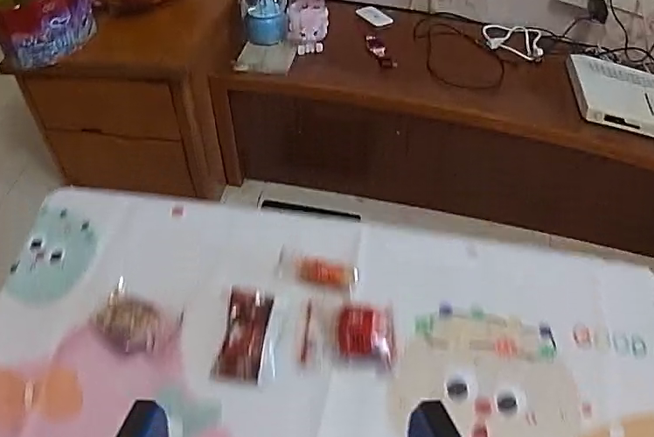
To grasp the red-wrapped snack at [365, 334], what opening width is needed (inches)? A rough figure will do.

2 in

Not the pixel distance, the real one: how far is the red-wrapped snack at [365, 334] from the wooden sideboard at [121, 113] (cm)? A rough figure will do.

94 cm

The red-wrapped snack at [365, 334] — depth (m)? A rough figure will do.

0.42 m

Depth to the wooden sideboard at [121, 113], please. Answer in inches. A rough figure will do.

45 in

